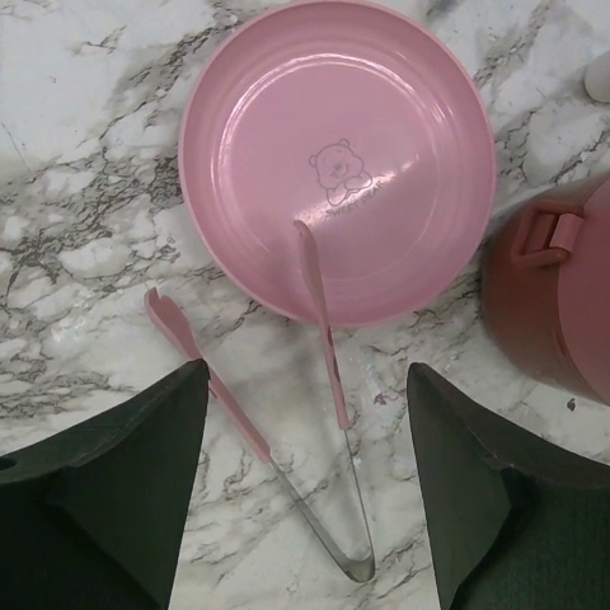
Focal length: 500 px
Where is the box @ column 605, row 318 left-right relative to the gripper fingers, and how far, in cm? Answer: Right 13.2 centimetres.
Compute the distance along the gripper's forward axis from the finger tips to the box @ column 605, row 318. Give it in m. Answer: 0.060 metres.
